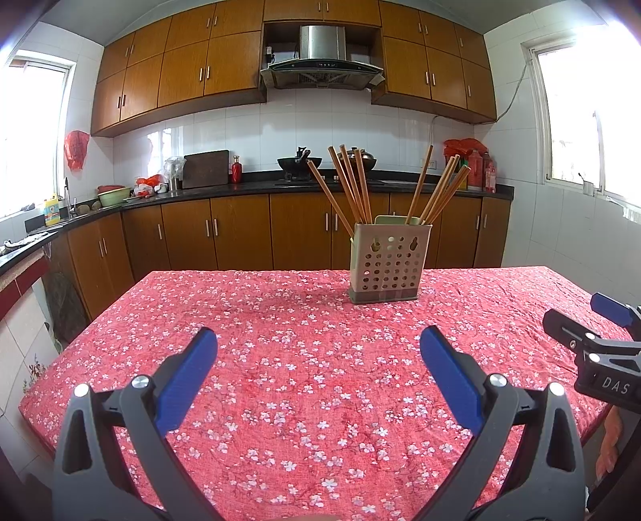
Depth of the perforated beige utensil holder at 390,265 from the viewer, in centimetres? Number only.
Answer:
39.1
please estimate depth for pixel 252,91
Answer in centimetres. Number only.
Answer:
135.6
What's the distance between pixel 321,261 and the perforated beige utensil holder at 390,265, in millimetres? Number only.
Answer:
1176
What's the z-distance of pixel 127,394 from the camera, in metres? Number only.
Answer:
0.053
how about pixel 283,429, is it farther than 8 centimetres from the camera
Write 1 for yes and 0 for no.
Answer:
1
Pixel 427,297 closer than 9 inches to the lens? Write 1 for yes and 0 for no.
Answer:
0
